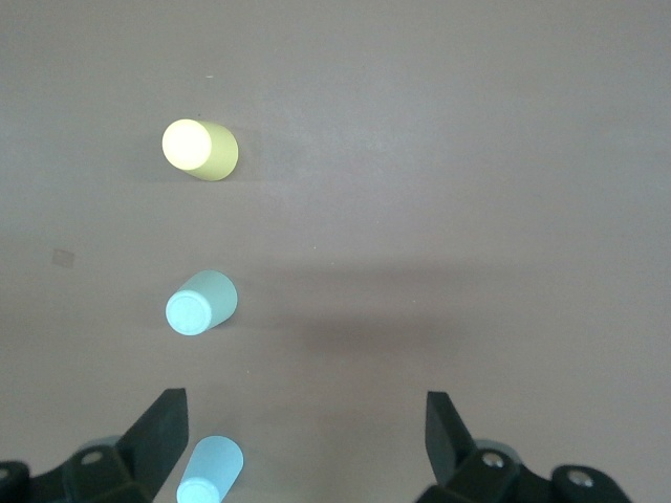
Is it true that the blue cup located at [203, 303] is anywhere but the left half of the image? No.
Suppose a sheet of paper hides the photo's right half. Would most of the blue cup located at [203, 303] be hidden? No.
